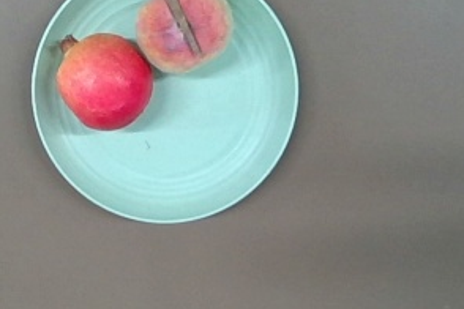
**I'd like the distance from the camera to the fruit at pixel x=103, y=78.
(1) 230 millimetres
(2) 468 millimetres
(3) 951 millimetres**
(2) 468 millimetres

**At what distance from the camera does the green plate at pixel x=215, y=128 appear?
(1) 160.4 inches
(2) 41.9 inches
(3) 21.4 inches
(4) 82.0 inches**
(3) 21.4 inches

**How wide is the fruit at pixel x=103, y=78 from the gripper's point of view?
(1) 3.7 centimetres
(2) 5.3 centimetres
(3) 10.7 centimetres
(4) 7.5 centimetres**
(4) 7.5 centimetres

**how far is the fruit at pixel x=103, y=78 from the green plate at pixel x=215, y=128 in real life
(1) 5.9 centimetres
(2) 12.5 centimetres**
(2) 12.5 centimetres

